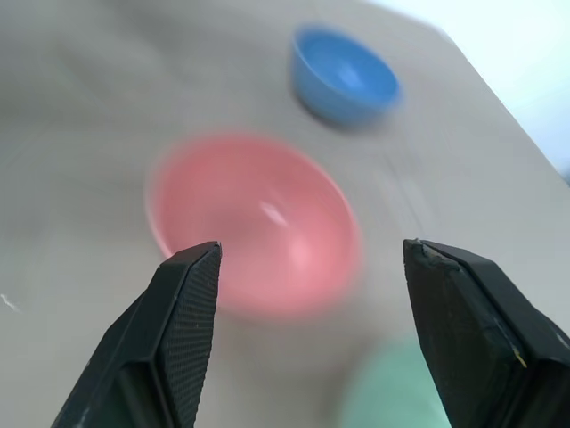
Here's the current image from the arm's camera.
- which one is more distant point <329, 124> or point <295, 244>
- The more distant is point <329, 124>.
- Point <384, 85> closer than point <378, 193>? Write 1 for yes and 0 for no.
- 0
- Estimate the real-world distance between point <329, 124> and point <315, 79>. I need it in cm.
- 6.4 centimetres
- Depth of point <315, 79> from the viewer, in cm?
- It's roughly 33.9 centimetres from the lens.
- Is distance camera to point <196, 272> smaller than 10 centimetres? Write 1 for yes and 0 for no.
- 1
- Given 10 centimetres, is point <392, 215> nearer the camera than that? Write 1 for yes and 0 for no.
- 0
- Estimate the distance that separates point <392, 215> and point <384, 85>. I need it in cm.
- About 17.1 centimetres, straight-line.
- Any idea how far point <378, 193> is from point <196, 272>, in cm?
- Around 30.9 centimetres, point to point.
